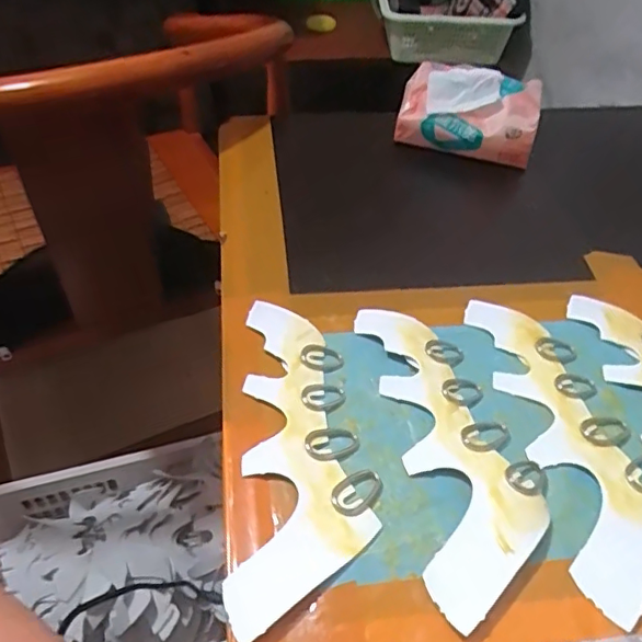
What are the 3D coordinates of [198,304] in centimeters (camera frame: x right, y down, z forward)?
(-18.0, -2.5, 90.1)

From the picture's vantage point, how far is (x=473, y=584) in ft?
1.00

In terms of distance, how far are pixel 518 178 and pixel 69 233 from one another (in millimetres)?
629

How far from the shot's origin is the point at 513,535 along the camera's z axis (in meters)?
0.32

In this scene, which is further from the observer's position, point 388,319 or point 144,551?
point 144,551

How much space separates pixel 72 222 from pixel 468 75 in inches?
22.44

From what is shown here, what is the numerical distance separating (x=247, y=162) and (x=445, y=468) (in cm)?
37.6

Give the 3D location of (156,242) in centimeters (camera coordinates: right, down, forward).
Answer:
(-24.4, -11.6, 90.5)

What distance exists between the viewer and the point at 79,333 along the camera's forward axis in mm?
881

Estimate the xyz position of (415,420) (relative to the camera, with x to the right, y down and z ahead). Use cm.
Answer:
(6.0, 6.3, 38.7)

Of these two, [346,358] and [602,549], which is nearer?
[602,549]

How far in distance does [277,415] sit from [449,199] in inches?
14.30

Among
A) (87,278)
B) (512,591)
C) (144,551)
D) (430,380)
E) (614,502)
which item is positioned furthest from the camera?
(87,278)

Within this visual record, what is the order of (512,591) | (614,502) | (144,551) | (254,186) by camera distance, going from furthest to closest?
(144,551)
(254,186)
(614,502)
(512,591)

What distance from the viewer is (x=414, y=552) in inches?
12.97

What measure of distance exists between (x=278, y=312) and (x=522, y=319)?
0.18 meters

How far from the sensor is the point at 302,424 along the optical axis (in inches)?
14.87

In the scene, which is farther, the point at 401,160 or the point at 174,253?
the point at 174,253

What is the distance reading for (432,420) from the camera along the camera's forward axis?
386mm

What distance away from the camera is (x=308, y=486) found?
1.145 feet

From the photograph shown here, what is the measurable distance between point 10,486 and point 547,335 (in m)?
0.81

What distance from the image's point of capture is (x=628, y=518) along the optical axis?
0.34 meters

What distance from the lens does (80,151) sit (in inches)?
27.68
